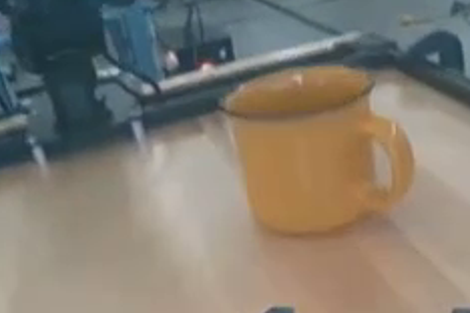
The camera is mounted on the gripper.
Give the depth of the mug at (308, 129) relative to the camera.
I'd say 42.2 cm.
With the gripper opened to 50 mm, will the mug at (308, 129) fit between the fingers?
No
